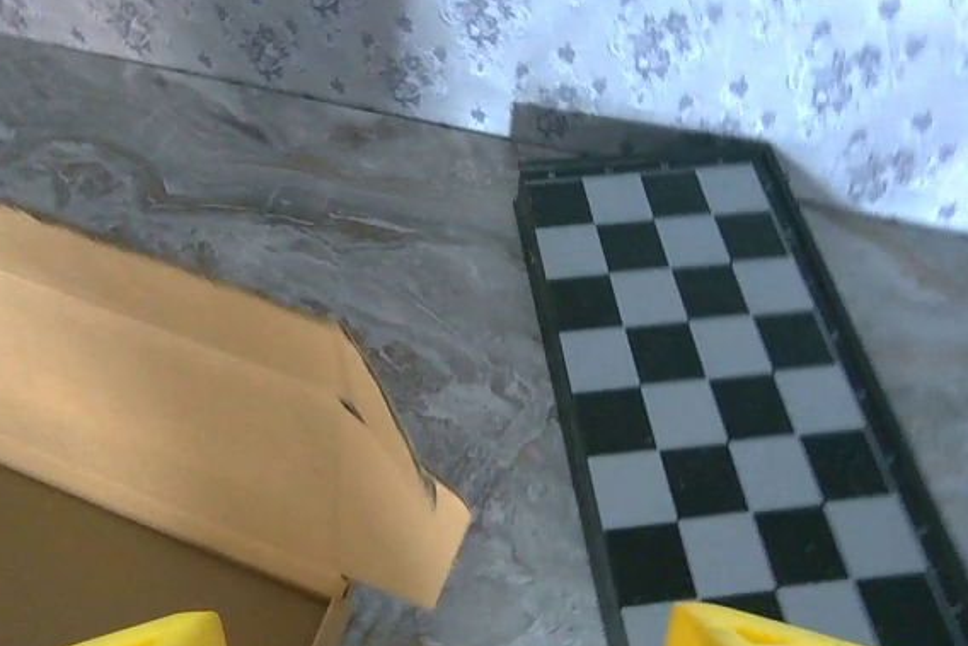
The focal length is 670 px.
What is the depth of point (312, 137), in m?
0.524
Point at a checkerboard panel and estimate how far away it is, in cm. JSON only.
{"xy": [725, 370], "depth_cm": 38.4}
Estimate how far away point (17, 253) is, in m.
0.189
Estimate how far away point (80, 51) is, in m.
0.568
